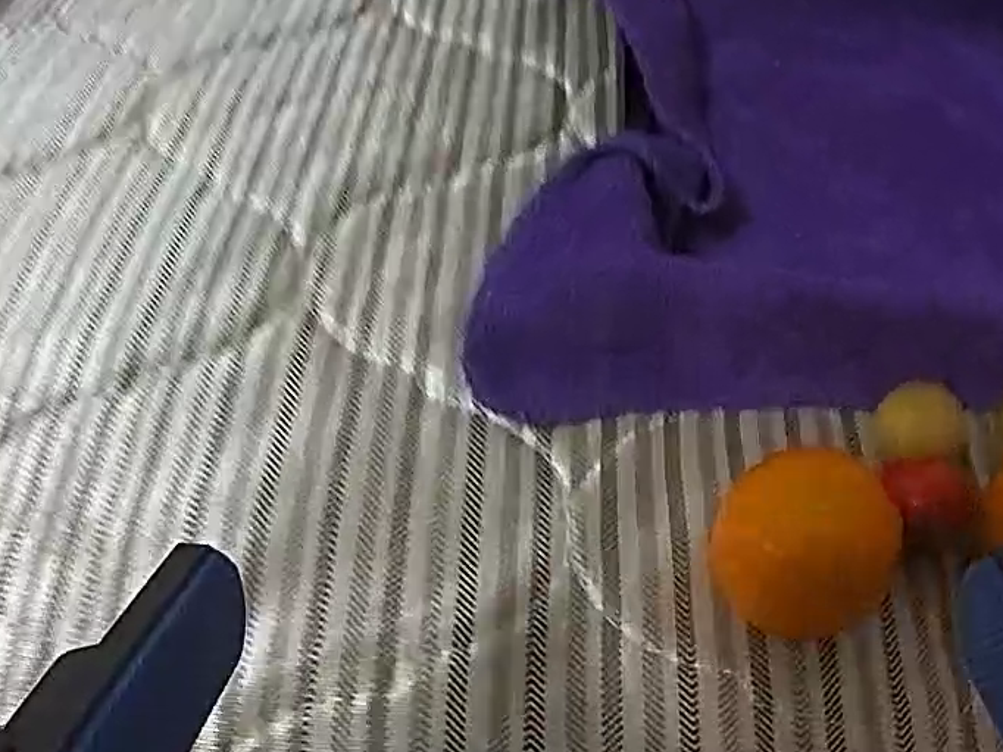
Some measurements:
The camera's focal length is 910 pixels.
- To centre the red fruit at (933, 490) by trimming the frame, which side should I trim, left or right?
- left
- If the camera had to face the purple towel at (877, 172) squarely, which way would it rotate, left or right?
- right
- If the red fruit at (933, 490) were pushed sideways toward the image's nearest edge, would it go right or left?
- right
